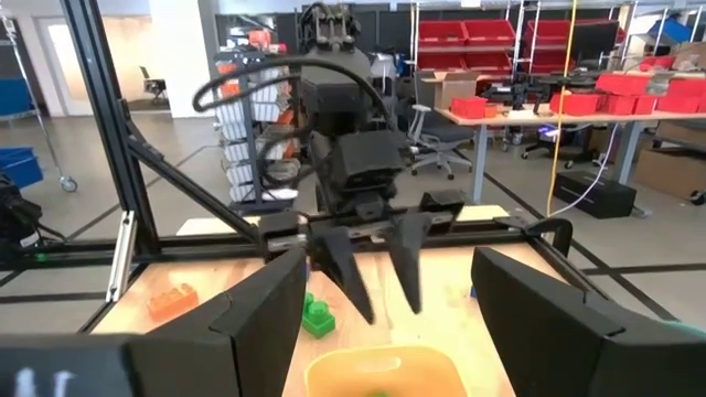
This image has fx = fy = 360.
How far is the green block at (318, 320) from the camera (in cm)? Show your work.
Actual size ≈ 4.3 cm
Opposite edges: (308, 305), (326, 333)
Apparent size = √((326 − 308)² + (333 − 305)²) = 33 px
Depth = focal length × actual size ÷ apparent size = 360 × 4.3 ÷ 33 = 46.9 cm
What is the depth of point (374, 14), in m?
3.969
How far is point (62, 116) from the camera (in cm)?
526.5
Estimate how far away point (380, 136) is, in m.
0.275
